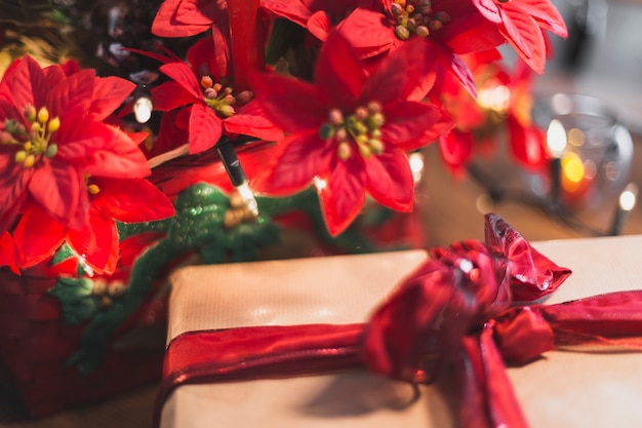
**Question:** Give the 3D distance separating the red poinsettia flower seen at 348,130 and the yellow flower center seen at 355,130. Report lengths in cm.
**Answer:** About 0.3 centimetres.

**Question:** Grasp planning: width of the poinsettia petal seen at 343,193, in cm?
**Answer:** Best guess: 2.0 centimetres.

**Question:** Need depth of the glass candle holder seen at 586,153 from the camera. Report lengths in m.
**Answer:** Roughly 0.758 metres.

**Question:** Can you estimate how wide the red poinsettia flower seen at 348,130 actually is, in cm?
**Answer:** 9.1 centimetres or so.

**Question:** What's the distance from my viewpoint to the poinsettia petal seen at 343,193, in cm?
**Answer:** The depth is 45.1 centimetres.

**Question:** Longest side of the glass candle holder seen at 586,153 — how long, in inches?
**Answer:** close to 4.0 inches

